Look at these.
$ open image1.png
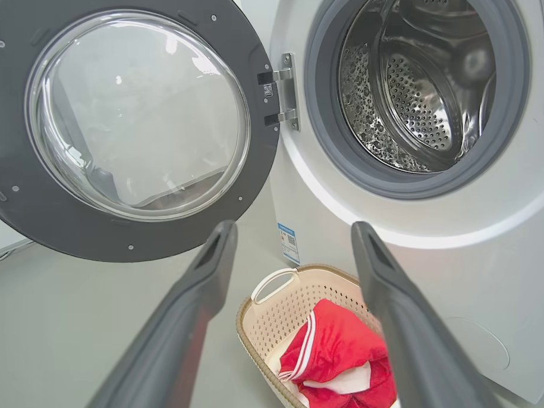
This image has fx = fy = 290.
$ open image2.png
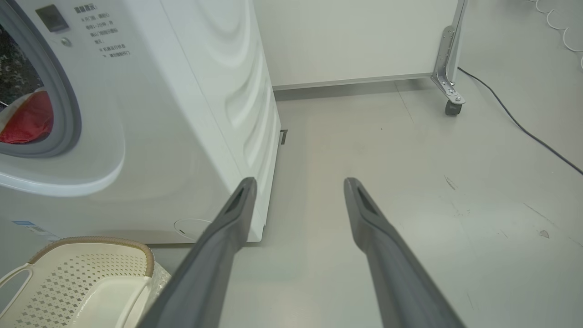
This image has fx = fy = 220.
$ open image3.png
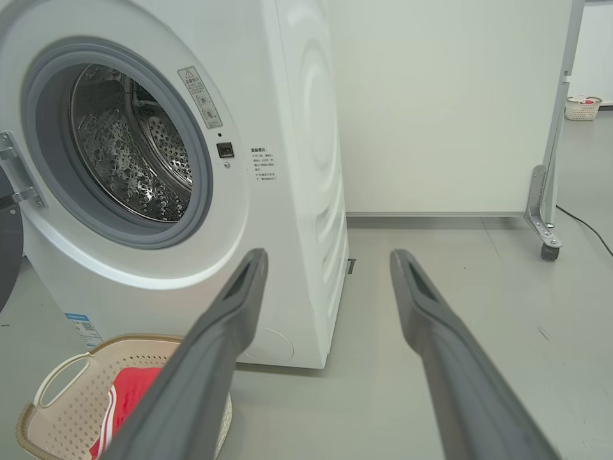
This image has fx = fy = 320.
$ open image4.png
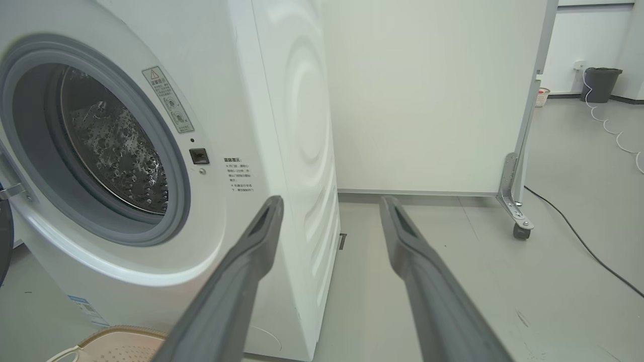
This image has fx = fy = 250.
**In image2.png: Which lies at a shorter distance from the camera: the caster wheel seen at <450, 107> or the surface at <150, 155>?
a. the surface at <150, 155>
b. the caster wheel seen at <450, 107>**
a

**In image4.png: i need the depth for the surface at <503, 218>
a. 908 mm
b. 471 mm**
a

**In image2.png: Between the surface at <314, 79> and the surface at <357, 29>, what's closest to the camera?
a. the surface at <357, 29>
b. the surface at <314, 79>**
a

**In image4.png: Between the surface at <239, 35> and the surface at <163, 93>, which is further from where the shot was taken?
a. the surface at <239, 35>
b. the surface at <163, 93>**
b

